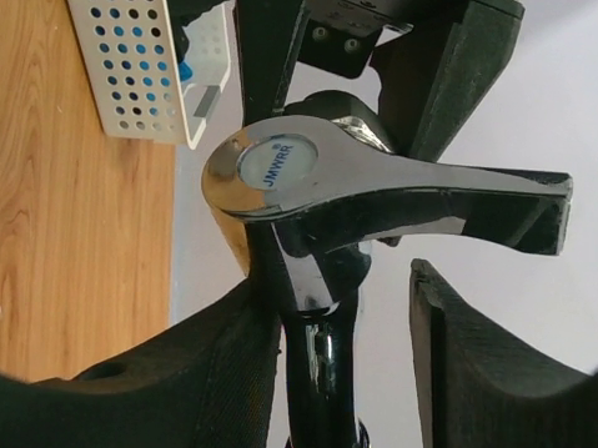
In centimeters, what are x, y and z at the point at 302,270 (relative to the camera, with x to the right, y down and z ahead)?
(0.1, 0.9, 10.6)

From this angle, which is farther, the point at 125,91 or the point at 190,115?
the point at 190,115

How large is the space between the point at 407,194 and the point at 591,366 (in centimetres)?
75.3

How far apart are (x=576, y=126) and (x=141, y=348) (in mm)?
786

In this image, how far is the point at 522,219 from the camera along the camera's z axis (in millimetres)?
101

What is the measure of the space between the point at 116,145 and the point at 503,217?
519 mm

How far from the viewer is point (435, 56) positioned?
0.160 meters

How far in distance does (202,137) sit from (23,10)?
1.213 ft

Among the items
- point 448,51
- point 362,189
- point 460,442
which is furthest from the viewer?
point 448,51

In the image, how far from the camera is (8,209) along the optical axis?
1.302 feet

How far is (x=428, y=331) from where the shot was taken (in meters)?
0.096

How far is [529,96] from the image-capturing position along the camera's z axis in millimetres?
737

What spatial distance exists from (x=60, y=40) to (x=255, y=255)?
0.421 m

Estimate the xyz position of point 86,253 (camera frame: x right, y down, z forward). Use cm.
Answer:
(-18.7, 2.6, 50.9)

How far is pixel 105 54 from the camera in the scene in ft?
1.575

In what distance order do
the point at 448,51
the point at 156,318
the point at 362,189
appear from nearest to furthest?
1. the point at 362,189
2. the point at 448,51
3. the point at 156,318

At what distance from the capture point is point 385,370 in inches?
29.07

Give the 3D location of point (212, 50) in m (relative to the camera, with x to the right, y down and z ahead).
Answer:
(-0.103, -0.212, 0.661)

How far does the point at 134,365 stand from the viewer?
0.080m

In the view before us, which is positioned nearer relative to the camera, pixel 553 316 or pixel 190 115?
pixel 190 115

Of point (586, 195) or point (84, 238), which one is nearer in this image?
point (84, 238)

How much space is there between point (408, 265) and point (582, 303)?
25.3cm

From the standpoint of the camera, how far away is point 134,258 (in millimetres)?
622
